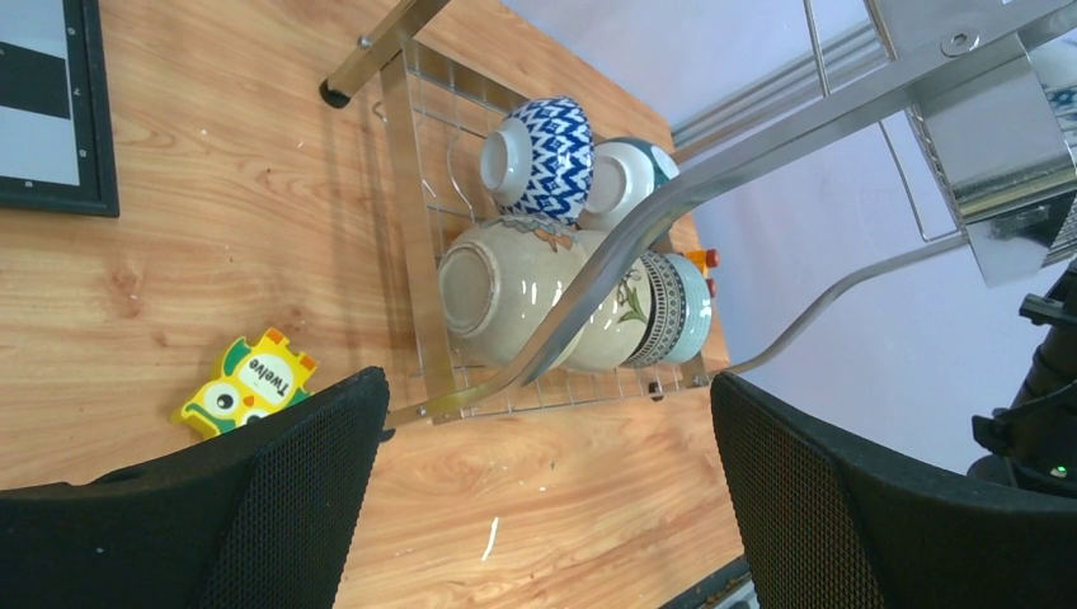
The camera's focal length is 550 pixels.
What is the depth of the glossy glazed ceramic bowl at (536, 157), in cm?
45.0
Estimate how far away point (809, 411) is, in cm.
82.8
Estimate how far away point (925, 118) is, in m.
0.182
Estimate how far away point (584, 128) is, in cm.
41.7
